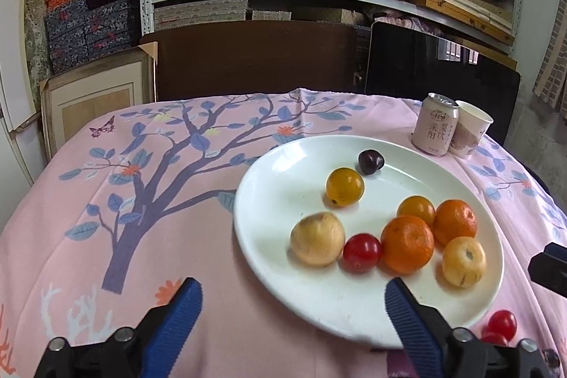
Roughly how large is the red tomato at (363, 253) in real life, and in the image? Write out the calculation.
True span ~ 3.0 cm
Edge pixels: (342, 251), (381, 255)
Span in pixels = sqrt((381 - 342)**2 + (255 - 251)**2) = 39 px
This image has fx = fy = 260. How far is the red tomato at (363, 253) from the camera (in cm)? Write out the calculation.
Distance = focal length * true span / span in pixels = 260 * 3.0 / 39 = 20.0 cm
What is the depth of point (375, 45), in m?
0.850
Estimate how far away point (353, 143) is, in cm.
31.3
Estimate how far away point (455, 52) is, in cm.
84.9
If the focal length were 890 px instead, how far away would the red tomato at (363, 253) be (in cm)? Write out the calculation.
Distance = focal length * true span / span in pixels = 890 * 3.0 / 39 = 68.5 cm
